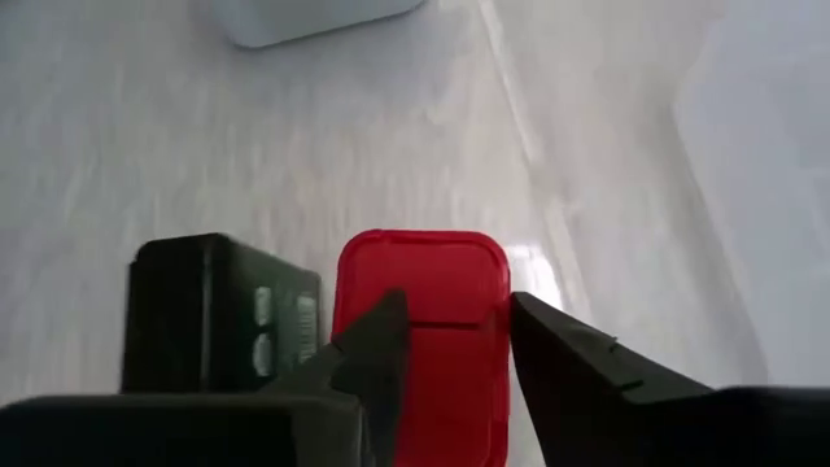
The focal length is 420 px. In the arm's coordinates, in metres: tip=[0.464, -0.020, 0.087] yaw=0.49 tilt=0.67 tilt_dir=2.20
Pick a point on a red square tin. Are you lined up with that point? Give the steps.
Red square tin: pixel (422, 323)
Going straight down, the gripper lands at: (461, 307)
Error right in the picture ~ -0.010 m
Error up in the picture ~ -0.004 m
Picture right, in the arm's axes = (cos(yaw), sin(yaw)) = (cos(0.49), sin(0.49)) = (0.882, 0.471)
Picture up, in the arm's axes = (-sin(yaw), cos(yaw)) = (-0.471, 0.882)
Move = error right * picture right + error up * picture up = -0.010 * (0.882, 0.471) + (-0.004) * (-0.471, 0.882) = (-0.007, -0.008) m
Goal = tip + move = (0.464, -0.020) + (-0.007, -0.008) = (0.457, -0.028) m
Length of the move = sqrt((-0.007)**2 + (-0.008)**2) = 0.011 m
Lined up (within 0.02 m)? 0.011 < 0.02, so yes
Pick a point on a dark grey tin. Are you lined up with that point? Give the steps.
Dark grey tin: pixel (213, 311)
Going straight down, the gripper lands at: (461, 307)
Error right in the picture ~ -0.068 m
Error up in the picture ~ 0.000 m
Picture right, in the arm's axes = (cos(yaw), sin(yaw)) = (cos(0.49), sin(0.49)) = (0.882, 0.471)
Picture up, in the arm's axes = (-sin(yaw), cos(yaw)) = (-0.471, 0.882)
Move = error right * picture right + error up * picture up = -0.068 * (0.882, 0.471) + 0.000 * (-0.471, 0.882) = (-0.060, -0.032) m
Goal = tip + move = (0.464, -0.020) + (-0.060, -0.032) = (0.404, -0.052) m
Length of the move = sqrt((-0.060)**2 + (-0.032)**2) = 0.068 m
Lined up (within 0.02 m)? 0.068 >= 0.02, so no
